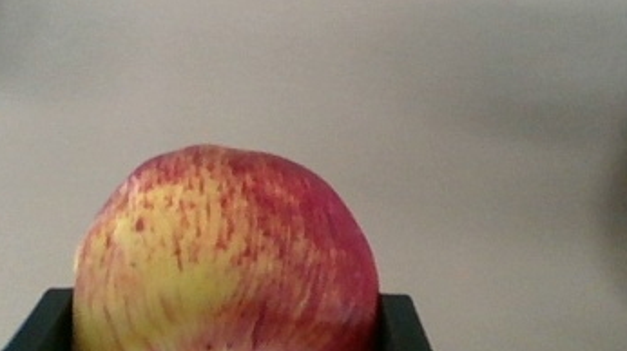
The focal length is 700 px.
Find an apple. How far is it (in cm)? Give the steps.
Position in the image: (227, 279)
Opposite edges: (75, 316), (376, 316)
Apparent size = 376 - 75 = 301 px
True size ~ 6.0 cm
Distance = focal length * true size / apparent size = 700 * 6.0 / 301 = 14.0 cm
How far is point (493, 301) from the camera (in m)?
0.421
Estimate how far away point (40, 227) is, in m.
0.418
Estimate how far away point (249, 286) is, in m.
0.130
